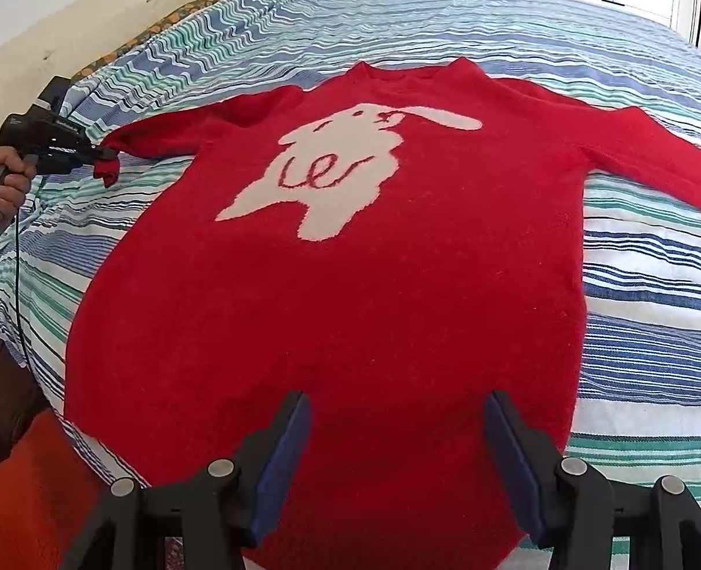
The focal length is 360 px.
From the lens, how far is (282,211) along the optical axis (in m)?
0.23

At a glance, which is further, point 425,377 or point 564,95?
point 564,95

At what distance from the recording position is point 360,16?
889mm

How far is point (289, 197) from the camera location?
241 millimetres

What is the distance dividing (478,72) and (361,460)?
1.290 ft

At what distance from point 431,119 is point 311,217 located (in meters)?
0.16

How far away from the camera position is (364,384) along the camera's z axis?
136 mm

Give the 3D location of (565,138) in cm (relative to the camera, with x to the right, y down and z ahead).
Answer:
(16.3, -11.8, 22.5)

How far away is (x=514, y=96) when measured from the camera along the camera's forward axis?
0.28 meters

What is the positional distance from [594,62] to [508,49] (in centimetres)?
13.1

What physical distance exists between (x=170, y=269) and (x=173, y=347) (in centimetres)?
6.8

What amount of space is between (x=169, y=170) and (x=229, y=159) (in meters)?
0.12

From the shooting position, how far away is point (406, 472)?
109mm

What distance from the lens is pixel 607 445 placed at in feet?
0.33

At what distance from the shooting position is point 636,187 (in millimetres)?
181

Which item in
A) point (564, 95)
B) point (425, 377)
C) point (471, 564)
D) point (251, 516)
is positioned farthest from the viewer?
point (564, 95)

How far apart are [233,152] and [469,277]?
0.909 feet

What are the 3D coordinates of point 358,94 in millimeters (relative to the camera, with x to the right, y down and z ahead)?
(3, -215, 364)

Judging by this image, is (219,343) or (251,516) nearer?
(251,516)

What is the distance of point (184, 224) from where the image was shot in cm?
25.7

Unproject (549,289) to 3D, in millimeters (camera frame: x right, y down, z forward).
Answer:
(89, 1, 142)

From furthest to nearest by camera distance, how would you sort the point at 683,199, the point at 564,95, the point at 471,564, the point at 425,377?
the point at 564,95 > the point at 683,199 > the point at 425,377 > the point at 471,564

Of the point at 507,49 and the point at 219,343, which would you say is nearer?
the point at 219,343
